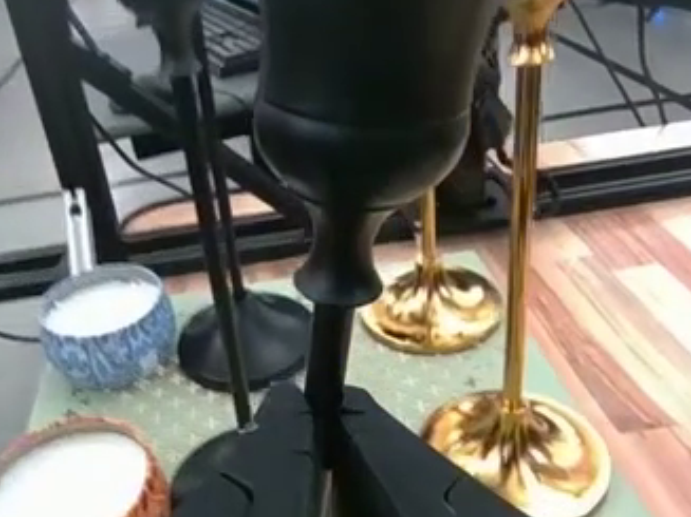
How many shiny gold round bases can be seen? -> two
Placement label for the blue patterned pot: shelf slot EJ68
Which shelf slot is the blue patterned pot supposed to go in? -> EJ68
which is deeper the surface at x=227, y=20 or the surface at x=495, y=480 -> The surface at x=227, y=20
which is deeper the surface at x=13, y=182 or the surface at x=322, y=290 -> The surface at x=13, y=182
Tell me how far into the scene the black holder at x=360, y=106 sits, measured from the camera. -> 7.9cm
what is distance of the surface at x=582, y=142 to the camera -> 87.5cm
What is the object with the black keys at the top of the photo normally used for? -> typing on a computer
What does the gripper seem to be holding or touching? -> a black candle holder
